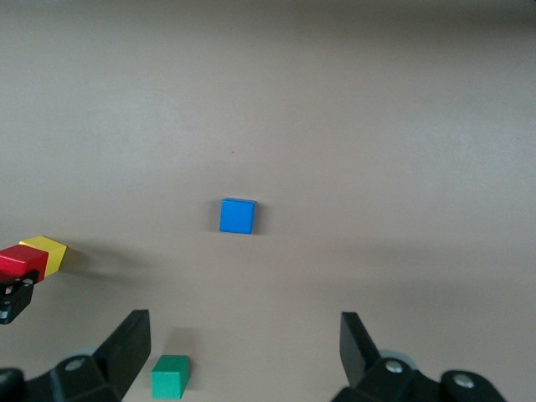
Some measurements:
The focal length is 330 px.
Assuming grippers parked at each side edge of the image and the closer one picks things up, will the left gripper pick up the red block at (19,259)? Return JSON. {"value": "yes"}
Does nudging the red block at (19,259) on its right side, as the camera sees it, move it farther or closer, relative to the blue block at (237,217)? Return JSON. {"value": "farther"}
